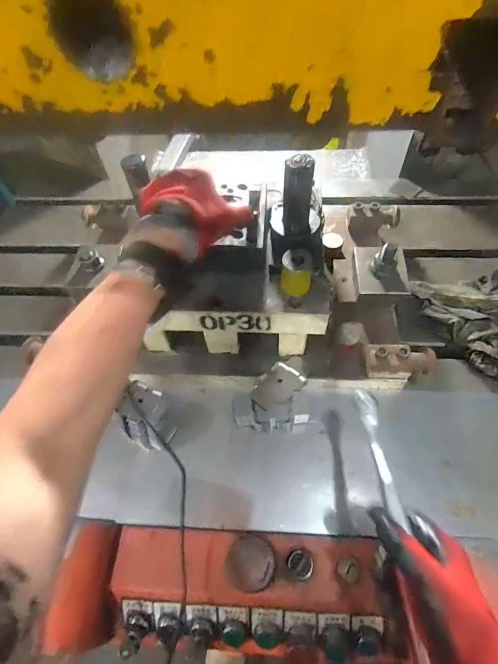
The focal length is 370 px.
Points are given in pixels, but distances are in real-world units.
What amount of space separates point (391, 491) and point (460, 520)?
17.4 centimetres

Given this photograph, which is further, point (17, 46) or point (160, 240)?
point (160, 240)

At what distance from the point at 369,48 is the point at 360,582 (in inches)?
20.41

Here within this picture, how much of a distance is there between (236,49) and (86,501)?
520mm

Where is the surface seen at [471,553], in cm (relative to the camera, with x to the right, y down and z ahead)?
(25.8, 25.8, 43.3)

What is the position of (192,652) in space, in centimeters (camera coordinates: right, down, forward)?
(-16.0, 90.8, 105.4)

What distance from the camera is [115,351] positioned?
317mm

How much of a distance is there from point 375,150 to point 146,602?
3.855ft

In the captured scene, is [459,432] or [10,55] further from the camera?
[459,432]

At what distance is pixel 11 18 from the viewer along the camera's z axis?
0.14 metres

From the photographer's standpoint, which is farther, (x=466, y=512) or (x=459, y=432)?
(x=459, y=432)

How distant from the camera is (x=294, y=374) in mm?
550

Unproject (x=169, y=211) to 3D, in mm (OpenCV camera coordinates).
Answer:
(-77, -116, 359)

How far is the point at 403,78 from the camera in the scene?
0.15m

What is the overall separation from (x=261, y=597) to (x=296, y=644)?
0.07m

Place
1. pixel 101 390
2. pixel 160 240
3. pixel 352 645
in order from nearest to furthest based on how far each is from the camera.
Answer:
pixel 101 390 < pixel 160 240 < pixel 352 645

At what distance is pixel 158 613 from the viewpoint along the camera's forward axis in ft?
1.50

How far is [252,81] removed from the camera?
0.15m

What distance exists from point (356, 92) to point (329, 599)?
518mm

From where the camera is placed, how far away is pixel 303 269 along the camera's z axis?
47.5 cm

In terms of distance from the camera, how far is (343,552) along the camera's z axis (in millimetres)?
459

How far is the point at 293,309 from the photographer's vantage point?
499 millimetres

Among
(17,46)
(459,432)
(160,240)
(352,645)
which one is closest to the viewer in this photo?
(17,46)
